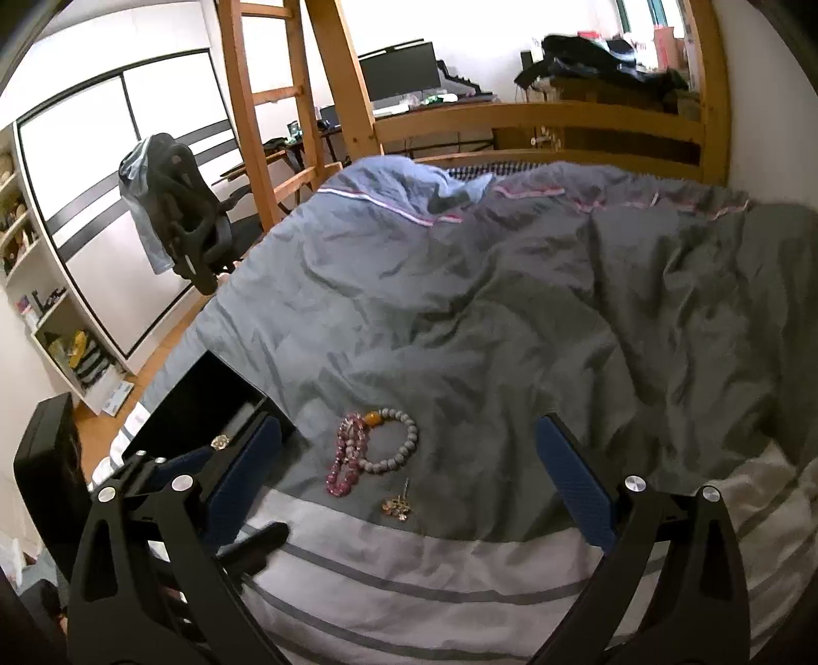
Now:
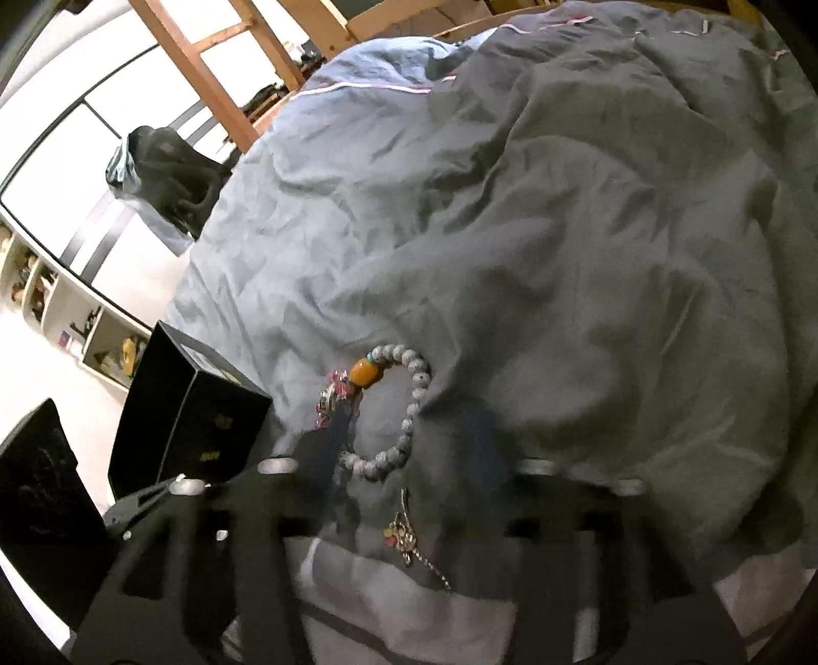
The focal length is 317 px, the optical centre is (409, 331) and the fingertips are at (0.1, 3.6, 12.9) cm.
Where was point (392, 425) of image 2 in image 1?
[391, 448]
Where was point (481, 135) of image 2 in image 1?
[458, 289]
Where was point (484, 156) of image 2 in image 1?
[457, 305]
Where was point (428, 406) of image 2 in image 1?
[417, 443]
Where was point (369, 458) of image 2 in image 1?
[375, 462]
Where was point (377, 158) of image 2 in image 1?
[383, 277]
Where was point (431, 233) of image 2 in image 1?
[416, 345]
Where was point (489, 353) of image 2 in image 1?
[450, 420]
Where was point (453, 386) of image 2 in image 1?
[429, 432]
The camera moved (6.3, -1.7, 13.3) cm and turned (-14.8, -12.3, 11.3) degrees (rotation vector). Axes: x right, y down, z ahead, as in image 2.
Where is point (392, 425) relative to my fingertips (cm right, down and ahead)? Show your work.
Same point in image 1: (391, 448)
Lens distortion: small
Corrected for the turn = (391, 448) rotated by (14.8, 12.3, -11.3) degrees = (473, 357)
Shift in x = 473 − 392 = 81 px
Pixels from centre = 473 − 409 = 64 px
Depth = (focal length × move right − pixels from centre × move ahead) / shift = (317 × 6.3 − 64 × 13.3) / 81 = (1997.1 − 851.2) / 81 = 1145.9 / 81 = 14.1 cm
Right of the camera ≈ -0.8 cm
Down from the camera ≈ 4.4 cm
Offset = (right, down, depth) − fingertips = (-0.8, 4.4, 14.1) − (0.1, 3.6, 12.9) = (-0.9, 0.8, 1.2) cm
Is that point where the fingertips would close? maybe
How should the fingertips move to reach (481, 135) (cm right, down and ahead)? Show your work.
Same point in image 1: (458, 289)
Lens distortion: too large to triangulate
Depth ≈ 19.7 cm
Right of the camera ≈ 5.3 cm
Down from the camera ≈ -14.4 cm
Offset = (right, down, depth) − fingertips = (5.3, -14.4, 19.7) − (0.1, 3.6, 12.9) = (5.2, -18.0, 6.8) cm
Is that point where the fingertips would close? no
